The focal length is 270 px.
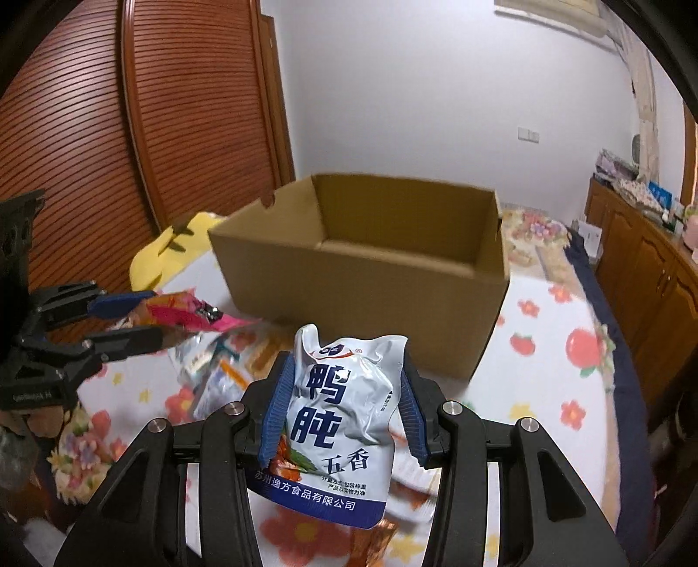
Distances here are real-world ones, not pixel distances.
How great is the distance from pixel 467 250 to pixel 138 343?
0.414 metres

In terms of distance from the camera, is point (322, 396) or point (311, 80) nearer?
point (322, 396)

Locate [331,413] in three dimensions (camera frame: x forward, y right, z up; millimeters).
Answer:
(93, -4, -46)

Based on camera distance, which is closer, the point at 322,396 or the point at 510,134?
the point at 322,396

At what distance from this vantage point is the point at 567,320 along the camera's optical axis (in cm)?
26.5

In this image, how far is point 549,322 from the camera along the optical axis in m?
0.269

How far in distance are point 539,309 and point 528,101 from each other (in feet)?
6.212

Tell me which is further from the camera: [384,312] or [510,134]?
[510,134]

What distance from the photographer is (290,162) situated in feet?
6.980

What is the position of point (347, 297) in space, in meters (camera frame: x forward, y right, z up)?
(0.232, 0.005, -0.007)

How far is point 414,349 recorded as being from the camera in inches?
9.32

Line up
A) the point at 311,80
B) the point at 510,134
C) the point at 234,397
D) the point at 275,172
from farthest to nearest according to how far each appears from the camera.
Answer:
the point at 311,80
the point at 510,134
the point at 275,172
the point at 234,397

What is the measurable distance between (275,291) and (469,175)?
1.978 metres

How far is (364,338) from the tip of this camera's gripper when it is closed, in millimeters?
131

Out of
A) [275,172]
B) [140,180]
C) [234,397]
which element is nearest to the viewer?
[234,397]

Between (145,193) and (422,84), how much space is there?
1.839m

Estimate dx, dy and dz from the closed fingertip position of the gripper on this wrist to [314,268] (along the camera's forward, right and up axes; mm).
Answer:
(98, -24, 54)

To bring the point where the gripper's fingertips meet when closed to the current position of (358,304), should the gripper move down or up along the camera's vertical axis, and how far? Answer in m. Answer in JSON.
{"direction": "up", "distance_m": 0.024}

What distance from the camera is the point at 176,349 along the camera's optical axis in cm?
28.6

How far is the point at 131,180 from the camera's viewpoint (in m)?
0.613

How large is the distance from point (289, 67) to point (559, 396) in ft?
8.326

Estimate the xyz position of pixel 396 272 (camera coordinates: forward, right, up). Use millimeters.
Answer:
(192, 40, 12)

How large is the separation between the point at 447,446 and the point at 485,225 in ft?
1.188

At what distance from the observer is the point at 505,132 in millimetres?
1405

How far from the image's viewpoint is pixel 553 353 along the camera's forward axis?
0.767ft

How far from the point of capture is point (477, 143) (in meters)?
1.555

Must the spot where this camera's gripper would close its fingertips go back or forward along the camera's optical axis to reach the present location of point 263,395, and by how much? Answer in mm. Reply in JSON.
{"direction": "back", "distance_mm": 45}
